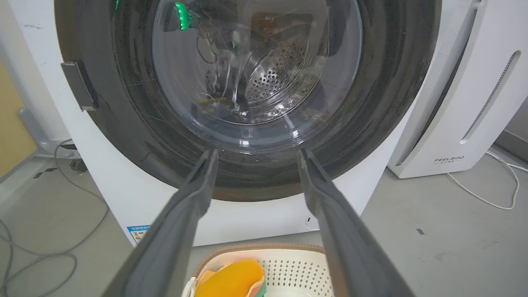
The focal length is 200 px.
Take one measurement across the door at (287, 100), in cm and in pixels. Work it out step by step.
Actual size ≈ 48.8 cm
Edge pixels: (77, 100), (413, 100)
Size in the image = 413 - 77 = 336 px
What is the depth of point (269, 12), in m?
0.289
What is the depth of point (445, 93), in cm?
59.4
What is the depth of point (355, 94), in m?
0.337
